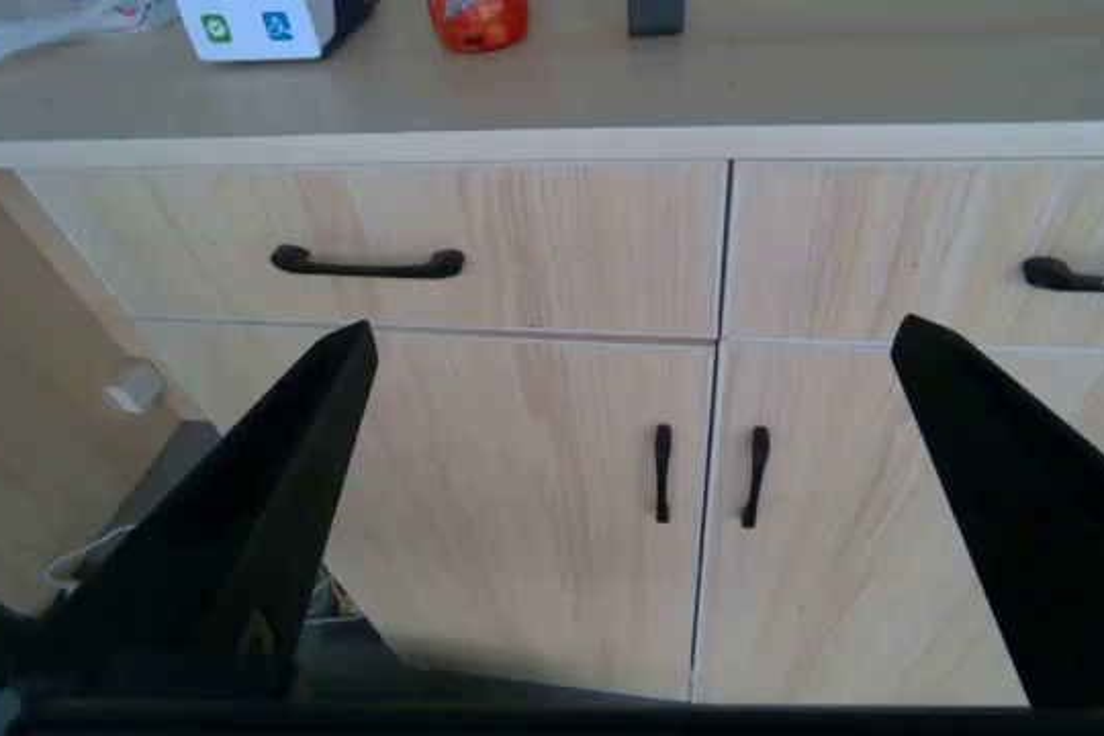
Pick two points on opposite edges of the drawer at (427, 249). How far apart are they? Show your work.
Real size ~ 40.3 cm
Opposite edges: (80, 249), (718, 249)
Size in the image = 718 - 80 = 638 px
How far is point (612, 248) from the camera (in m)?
0.382
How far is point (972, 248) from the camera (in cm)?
37.2
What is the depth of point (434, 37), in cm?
44.4
